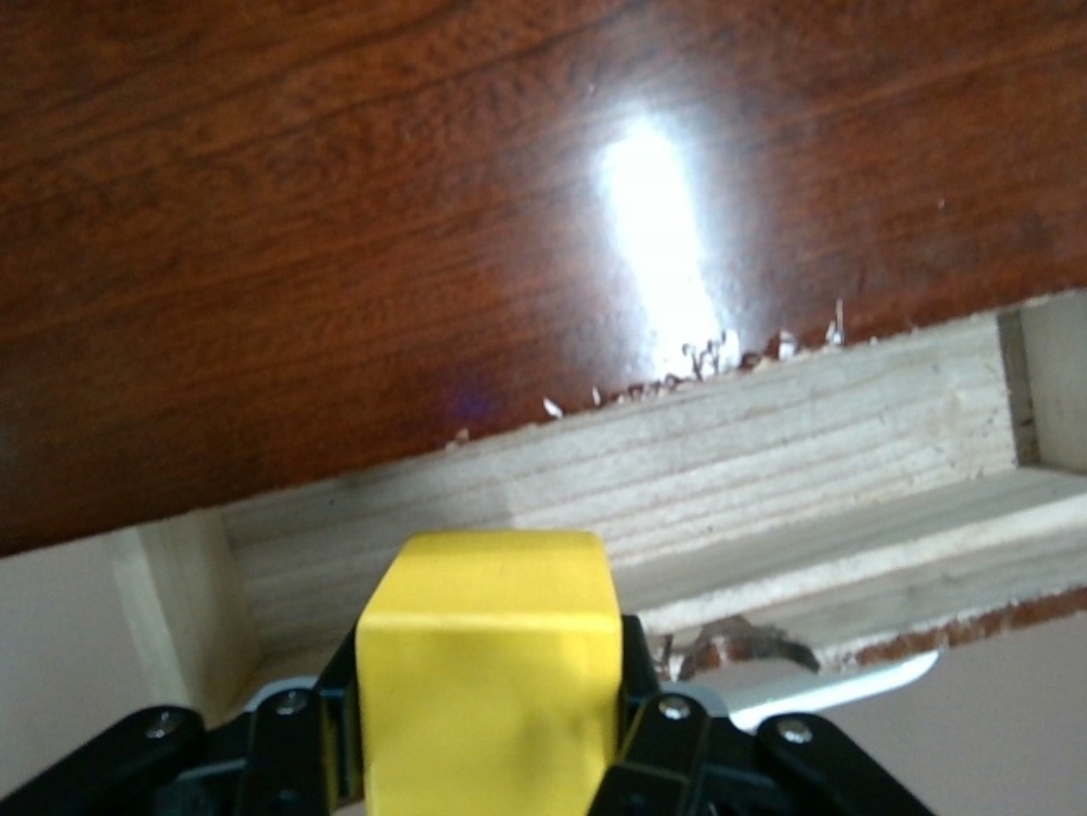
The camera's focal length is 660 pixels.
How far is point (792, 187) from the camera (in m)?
0.149
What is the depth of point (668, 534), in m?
0.243
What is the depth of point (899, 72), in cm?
14.9
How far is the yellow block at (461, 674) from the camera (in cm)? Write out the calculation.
True size ≈ 4.9 cm
Opposite edges: (359, 674), (620, 674)
Apparent size = 620 − 359 = 261 px
Distance = focal length × true size ÷ apparent size = 660 × 4.9 ÷ 261 = 12.4 cm
